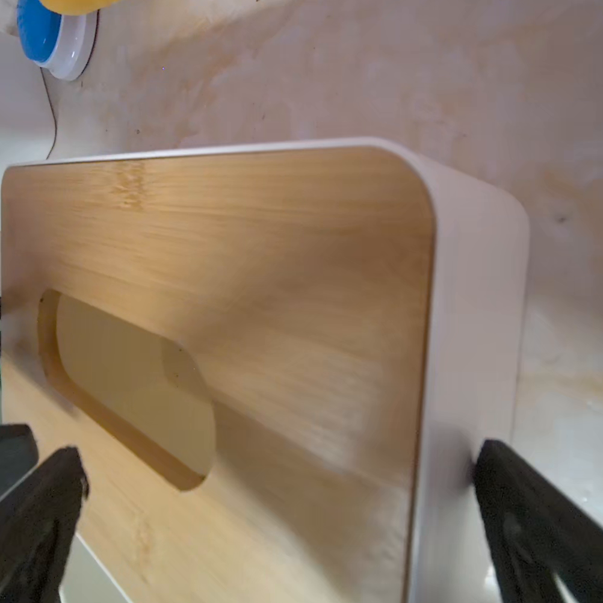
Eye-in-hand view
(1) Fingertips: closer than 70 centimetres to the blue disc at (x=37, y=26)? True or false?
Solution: True.
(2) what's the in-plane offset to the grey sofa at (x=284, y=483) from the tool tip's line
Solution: I can't spot any grey sofa.
